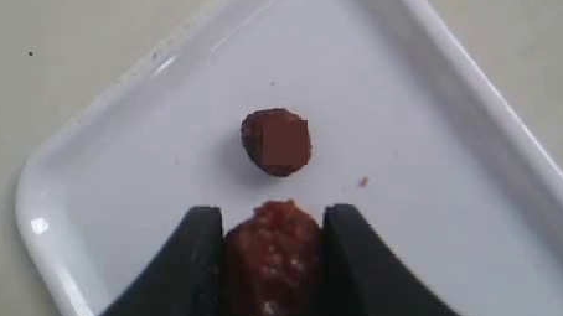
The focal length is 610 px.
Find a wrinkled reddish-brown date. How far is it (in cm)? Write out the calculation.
Position in the image: (273, 250)
Endpoints: (222, 281), (320, 279)
Size in the image = sqrt((320 - 222)^2 + (281 - 279)^2) = 98 px
Physical size: about 1.7 cm
Depth = focal length * physical size / size in the image = 610 * 1.7 / 98 = 10.6 cm
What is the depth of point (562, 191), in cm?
19.9
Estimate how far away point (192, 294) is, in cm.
8.5
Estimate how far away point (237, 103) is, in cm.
24.4
